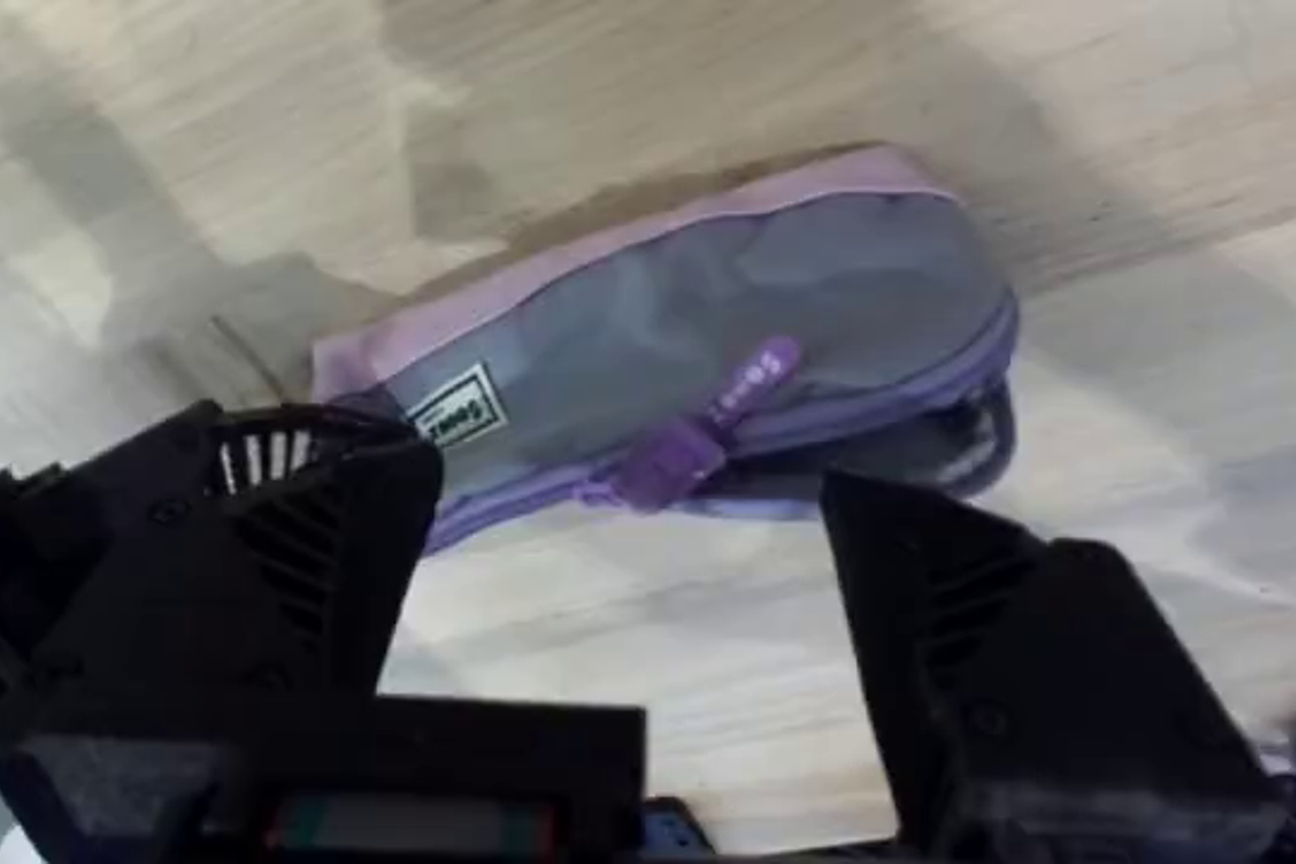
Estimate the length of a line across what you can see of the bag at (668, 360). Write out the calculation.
True span ≈ 8.5 cm
Opposite edges: (624, 227), (720, 513)
Apparent span = sqrt((720 - 624)^2 + (513 - 227)^2) = 302 px
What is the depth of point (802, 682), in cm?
42.5
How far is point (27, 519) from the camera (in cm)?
20.9
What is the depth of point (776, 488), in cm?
22.8
